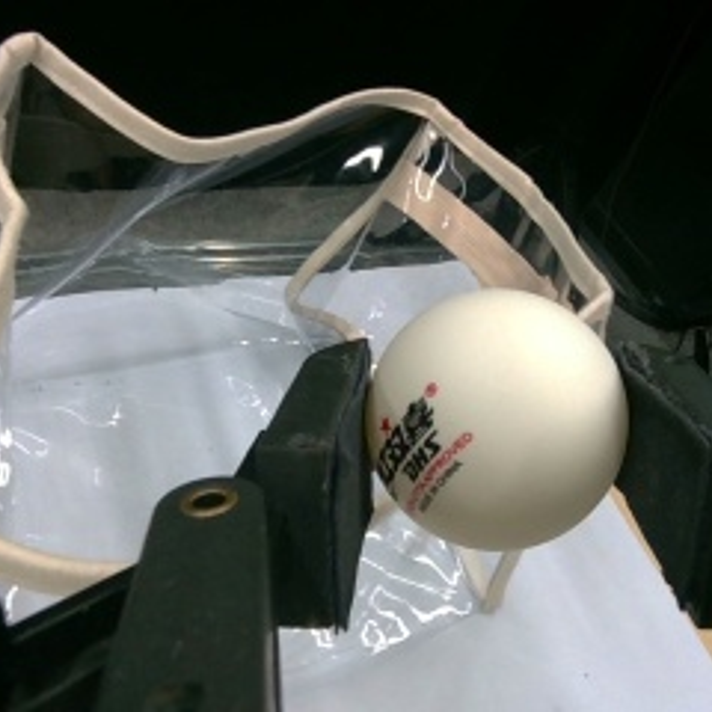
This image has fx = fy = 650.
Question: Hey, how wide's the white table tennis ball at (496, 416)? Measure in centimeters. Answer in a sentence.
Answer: That'd be about 3.6 cm.

